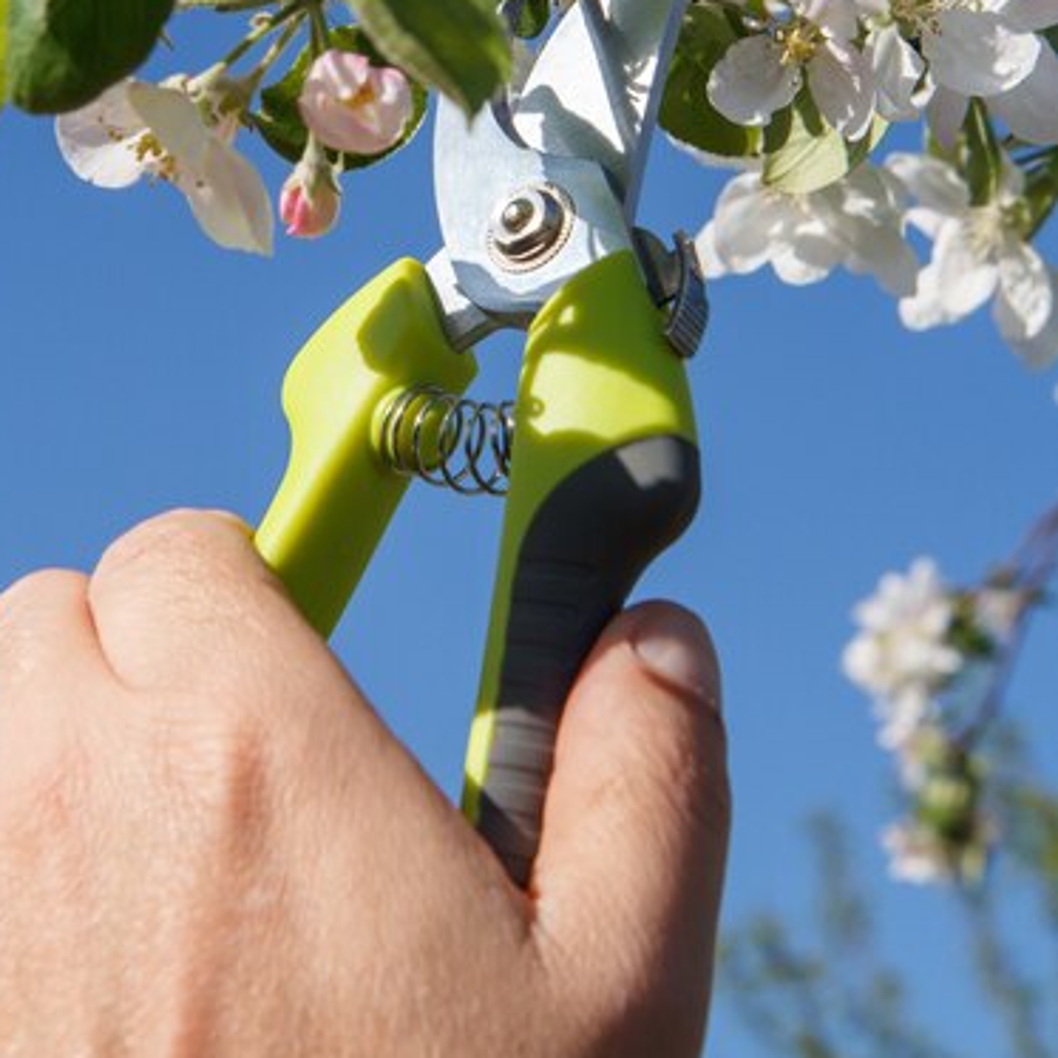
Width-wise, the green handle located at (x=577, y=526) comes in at 0.024 m.
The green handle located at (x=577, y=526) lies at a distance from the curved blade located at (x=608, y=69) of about 0.099 m.
